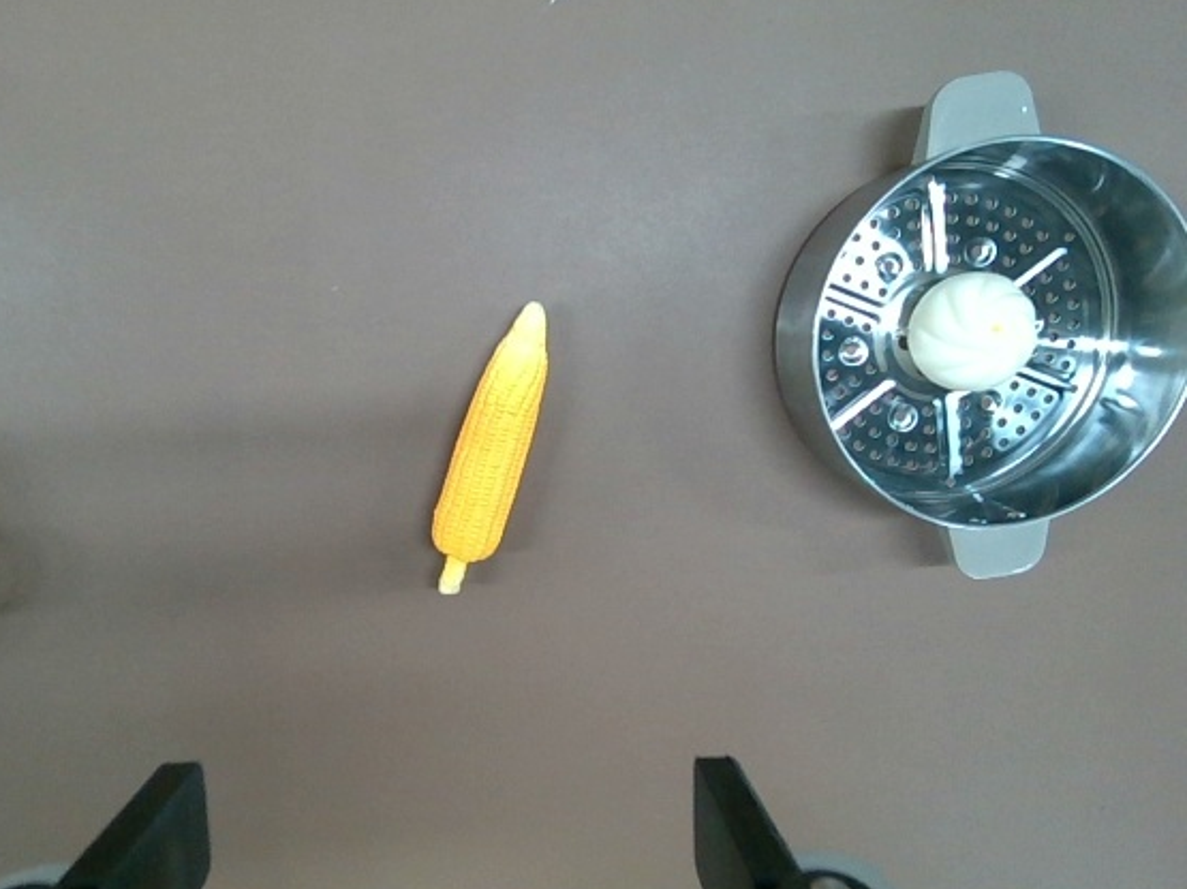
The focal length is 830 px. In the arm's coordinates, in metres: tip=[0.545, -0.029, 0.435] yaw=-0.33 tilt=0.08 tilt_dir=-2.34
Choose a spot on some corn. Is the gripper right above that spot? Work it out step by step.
Corn: at (490, 447)
Going straight down, the gripper lands at: (504, 450)
Gap right in the image ~ -0.009 m
Gap up in the image ~ 0.002 m
Image right, in the arm's axes = (cos(yaw), sin(yaw)) = (cos(-0.33), sin(-0.33)) = (0.946, -0.324)
Image up, in the arm's axes = (-sin(yaw), cos(yaw)) = (0.324, 0.946)
Move = gap right * image right + gap up * image up = -0.009 * (0.946, -0.324) + 0.002 * (0.324, 0.946) = (-0.008, 0.005) m
Goal = tip + move = (0.545, -0.029) + (-0.008, 0.005) = (0.537, -0.024) m
Length of the move = sqrt((-0.008)**2 + 0.005**2) = 0.009 m
Lined up (within 0.02 m)? 0.009 < 0.02, so yes
